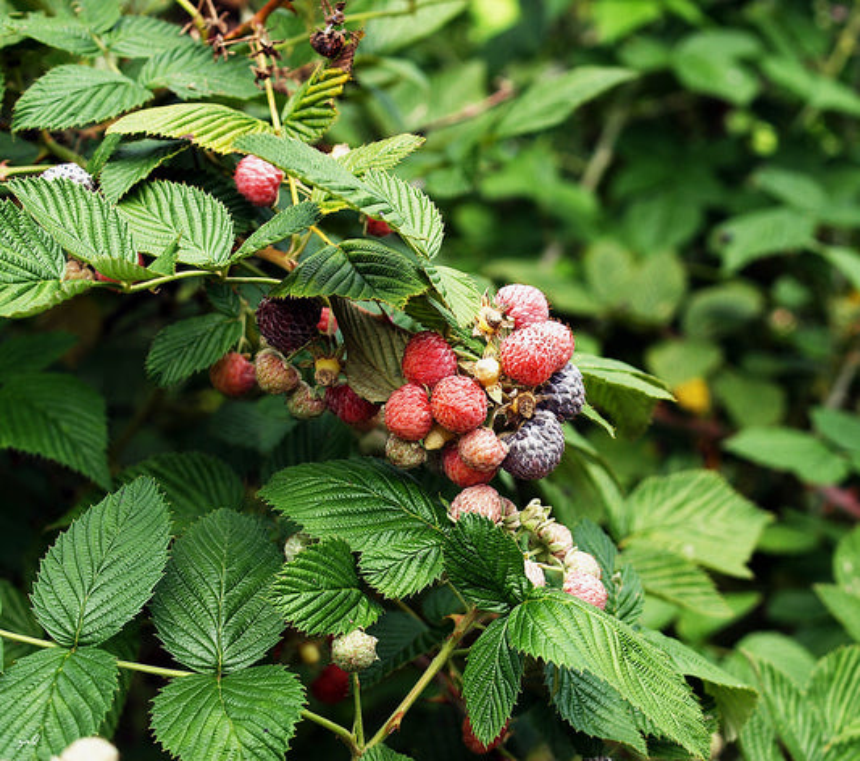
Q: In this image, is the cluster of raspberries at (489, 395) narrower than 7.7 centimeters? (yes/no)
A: yes
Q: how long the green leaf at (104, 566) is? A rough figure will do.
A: about 4 centimeters
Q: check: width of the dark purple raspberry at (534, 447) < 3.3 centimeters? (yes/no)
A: yes
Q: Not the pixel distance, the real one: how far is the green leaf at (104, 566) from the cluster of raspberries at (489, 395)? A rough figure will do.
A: about 8 centimeters
